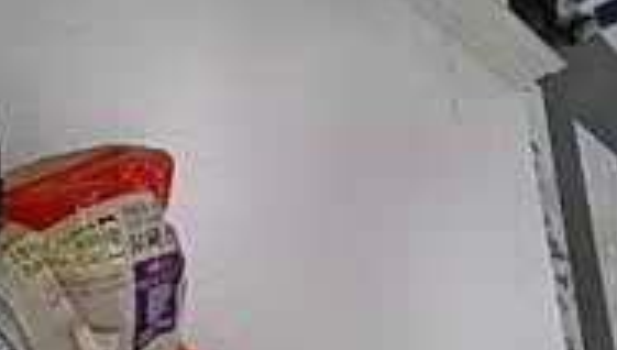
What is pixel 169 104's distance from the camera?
12.72 inches

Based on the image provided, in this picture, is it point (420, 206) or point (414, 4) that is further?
point (414, 4)

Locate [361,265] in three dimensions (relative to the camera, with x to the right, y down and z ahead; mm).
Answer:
(28, 51, 407)

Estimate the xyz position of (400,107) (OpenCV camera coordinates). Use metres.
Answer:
(0.060, -0.046, 0.494)

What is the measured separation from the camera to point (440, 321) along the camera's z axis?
1.499ft

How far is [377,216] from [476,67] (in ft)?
0.78

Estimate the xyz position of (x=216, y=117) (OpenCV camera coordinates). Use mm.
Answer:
(-46, -28, 345)

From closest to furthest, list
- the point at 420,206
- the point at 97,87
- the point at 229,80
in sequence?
the point at 97,87
the point at 229,80
the point at 420,206

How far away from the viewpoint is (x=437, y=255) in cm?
47.8

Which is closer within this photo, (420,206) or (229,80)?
(229,80)

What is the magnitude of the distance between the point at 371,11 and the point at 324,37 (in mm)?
70

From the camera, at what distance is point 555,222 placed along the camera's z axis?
9.383ft

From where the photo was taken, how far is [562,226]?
288.9 centimetres

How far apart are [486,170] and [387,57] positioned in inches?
5.38

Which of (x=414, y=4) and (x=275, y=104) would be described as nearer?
(x=275, y=104)

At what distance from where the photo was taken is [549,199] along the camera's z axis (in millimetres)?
2864

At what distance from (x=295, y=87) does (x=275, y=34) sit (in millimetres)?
32

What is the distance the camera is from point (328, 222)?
394mm

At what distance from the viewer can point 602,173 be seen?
3.49 meters

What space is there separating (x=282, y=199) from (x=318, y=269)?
0.135 feet

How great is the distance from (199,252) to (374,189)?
15.7 centimetres

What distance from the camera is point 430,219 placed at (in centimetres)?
48.4

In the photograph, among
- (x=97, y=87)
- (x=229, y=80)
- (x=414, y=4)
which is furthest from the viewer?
(x=414, y=4)
